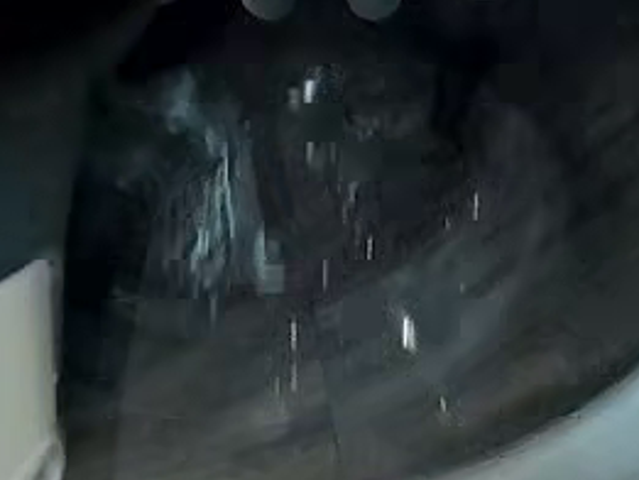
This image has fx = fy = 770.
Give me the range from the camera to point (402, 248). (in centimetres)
34.3 centimetres.

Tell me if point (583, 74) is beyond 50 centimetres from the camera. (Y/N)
N.

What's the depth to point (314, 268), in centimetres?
34.5 centimetres.

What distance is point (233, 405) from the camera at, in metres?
0.390 metres.

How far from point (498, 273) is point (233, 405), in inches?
5.7 inches.

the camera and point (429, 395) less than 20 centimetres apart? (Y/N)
N.

